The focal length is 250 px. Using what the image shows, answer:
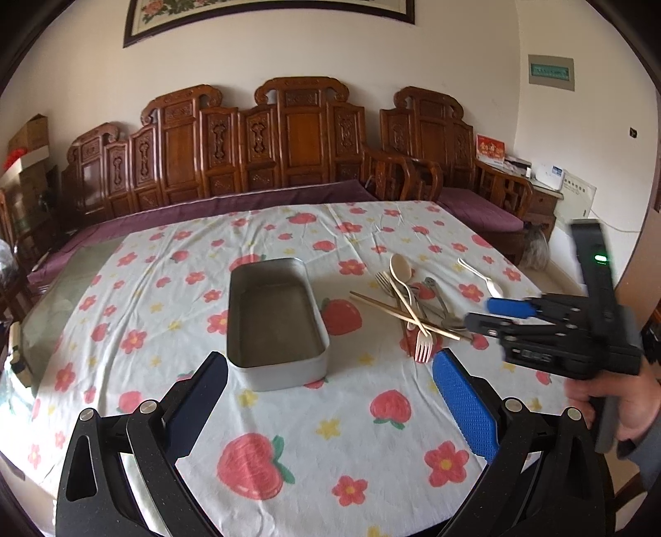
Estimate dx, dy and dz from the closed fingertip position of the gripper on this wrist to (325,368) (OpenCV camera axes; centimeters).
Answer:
(-0.5, 7.1, 16.5)

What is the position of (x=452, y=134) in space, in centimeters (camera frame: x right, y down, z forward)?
(79.8, -96.0, 132.0)

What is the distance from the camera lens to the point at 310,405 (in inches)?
10.73

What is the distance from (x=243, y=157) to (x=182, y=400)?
1.383 metres

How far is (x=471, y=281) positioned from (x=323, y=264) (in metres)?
0.311

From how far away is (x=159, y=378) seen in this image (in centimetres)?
27.8

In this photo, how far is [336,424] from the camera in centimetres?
25.4

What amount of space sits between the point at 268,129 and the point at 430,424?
1415 mm

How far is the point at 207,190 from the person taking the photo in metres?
1.218

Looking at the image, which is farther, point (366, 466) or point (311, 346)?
point (311, 346)

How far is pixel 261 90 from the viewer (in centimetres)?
104.9

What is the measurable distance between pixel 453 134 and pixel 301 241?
143.7 centimetres

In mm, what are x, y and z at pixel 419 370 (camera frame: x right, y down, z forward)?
(119, 119, 310)

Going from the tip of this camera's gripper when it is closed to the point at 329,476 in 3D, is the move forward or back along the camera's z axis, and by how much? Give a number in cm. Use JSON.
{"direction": "forward", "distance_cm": 7.3}

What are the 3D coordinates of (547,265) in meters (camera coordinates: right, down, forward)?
(1.623, -0.119, 1.378)

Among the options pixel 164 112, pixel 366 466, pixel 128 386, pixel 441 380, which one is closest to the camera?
pixel 441 380

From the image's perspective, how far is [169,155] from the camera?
1085mm

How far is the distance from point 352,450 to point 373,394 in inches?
3.04

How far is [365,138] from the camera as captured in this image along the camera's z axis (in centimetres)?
126.8

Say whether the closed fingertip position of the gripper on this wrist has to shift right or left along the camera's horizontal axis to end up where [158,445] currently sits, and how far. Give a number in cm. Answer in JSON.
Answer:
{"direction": "left", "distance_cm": 4.8}

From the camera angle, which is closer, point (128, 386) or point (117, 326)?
point (128, 386)

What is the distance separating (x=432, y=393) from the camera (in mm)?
281

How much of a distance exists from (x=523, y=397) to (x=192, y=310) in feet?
1.783

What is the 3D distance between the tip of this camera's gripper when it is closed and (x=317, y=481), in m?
0.181

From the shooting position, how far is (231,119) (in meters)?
1.094

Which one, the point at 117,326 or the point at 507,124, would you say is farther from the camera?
the point at 507,124

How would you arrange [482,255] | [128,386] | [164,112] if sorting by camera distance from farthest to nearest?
[164,112] → [482,255] → [128,386]
